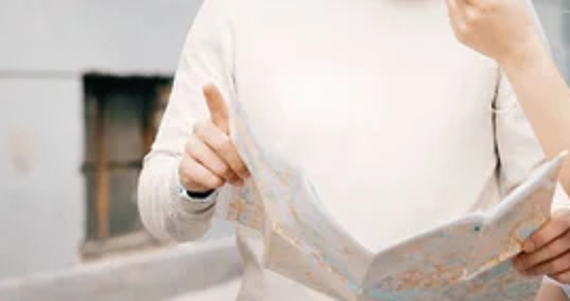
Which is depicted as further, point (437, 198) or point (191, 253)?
point (191, 253)

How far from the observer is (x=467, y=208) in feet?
6.24

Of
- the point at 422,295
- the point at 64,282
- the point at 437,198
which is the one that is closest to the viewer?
the point at 422,295

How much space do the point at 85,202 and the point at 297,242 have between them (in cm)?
498

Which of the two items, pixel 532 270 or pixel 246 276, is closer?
pixel 532 270

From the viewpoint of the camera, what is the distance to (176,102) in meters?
2.07

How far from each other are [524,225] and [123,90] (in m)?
5.43

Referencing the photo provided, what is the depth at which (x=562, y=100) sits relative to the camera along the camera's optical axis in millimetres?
1652

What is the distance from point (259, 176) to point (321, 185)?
28 cm

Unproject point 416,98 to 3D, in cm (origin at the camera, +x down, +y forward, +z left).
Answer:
(-9, 192, -23)

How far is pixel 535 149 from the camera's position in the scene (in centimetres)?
192

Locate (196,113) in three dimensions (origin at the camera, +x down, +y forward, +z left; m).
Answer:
(-0.07, 2.05, 0.17)

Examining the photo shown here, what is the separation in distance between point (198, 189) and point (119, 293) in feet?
15.5

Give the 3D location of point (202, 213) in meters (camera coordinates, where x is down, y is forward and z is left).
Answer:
(0.11, 1.91, 0.14)

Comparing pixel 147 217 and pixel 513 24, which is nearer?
pixel 513 24

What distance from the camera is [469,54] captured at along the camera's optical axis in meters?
1.95

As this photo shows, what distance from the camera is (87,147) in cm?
652

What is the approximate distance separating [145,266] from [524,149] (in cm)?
489

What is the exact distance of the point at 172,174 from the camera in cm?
194

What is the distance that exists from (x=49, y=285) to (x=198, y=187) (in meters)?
4.33

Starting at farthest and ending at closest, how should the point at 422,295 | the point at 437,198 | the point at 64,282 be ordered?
the point at 64,282 > the point at 437,198 > the point at 422,295

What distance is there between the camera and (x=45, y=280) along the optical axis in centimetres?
591

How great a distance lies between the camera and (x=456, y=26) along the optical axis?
169cm
